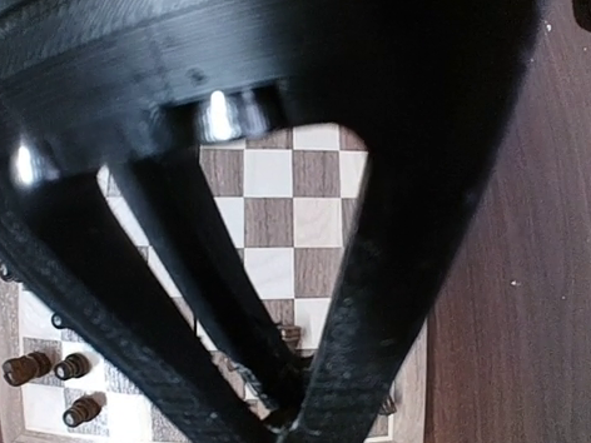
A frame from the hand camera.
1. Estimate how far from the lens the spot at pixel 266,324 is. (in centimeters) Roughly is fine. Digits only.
8
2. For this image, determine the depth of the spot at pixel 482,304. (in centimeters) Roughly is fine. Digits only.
29
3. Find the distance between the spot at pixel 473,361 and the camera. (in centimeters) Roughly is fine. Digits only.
28
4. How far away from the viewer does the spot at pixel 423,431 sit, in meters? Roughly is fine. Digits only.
0.25
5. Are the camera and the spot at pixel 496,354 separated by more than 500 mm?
Nope
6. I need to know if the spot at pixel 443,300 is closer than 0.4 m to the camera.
Yep
